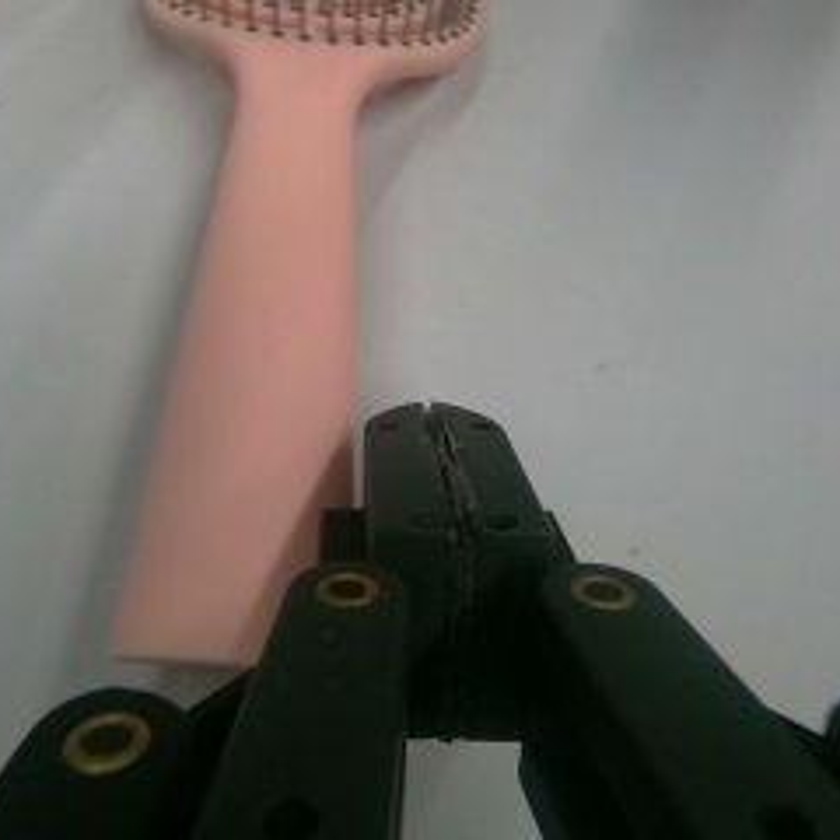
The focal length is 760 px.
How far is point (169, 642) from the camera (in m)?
0.086
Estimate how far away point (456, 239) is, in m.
0.150
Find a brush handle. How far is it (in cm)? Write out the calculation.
Position in the image: (250, 474)
Edge pixels: (183, 346), (351, 382)
Span in pixels = sqrt((351 - 183)^2 + (382 - 346)^2) = 172 px
True span: about 2.3 cm
Depth = focal length * true span / span in pixels = 760 * 2.3 / 172 = 10.2 cm
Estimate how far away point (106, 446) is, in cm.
12.7
